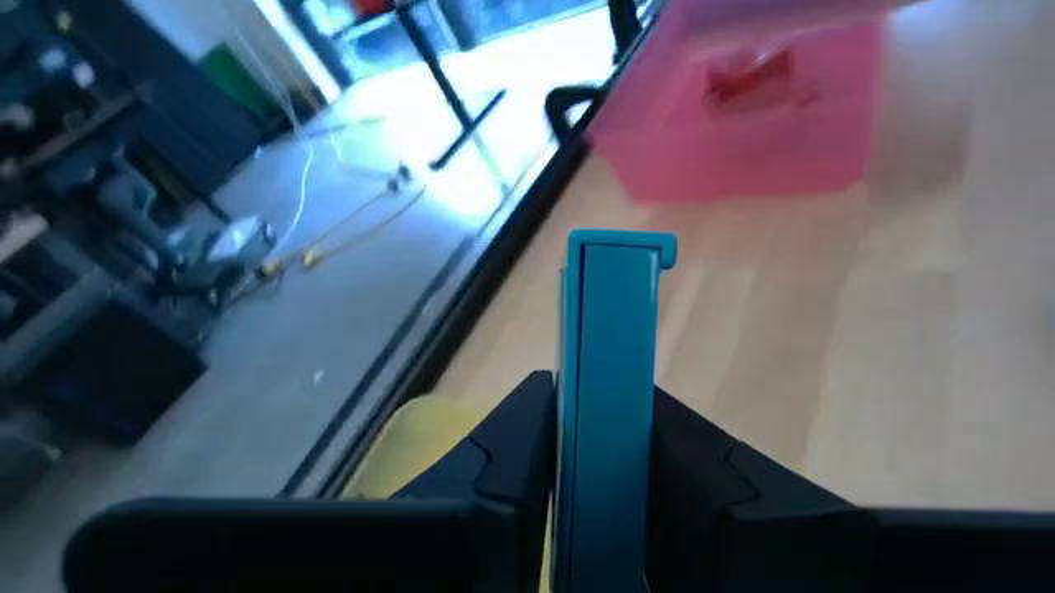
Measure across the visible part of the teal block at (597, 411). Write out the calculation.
Real size ≈ 1.4 cm
Opposite edges: (558, 408), (651, 416)
Size in pixels = √((651 − 558)² + (416 − 408)²) = 93 px
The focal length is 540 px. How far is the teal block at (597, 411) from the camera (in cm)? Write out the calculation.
Depth = focal length × real size / size in pixels = 540 × 1.4 / 93 = 8.1 cm
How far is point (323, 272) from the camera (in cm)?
258.7
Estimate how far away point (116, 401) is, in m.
2.177
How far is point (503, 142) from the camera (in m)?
2.704
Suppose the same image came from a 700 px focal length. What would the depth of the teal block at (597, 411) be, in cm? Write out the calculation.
Depth = focal length × real size / size in pixels = 700 × 1.4 / 93 = 10.5 cm
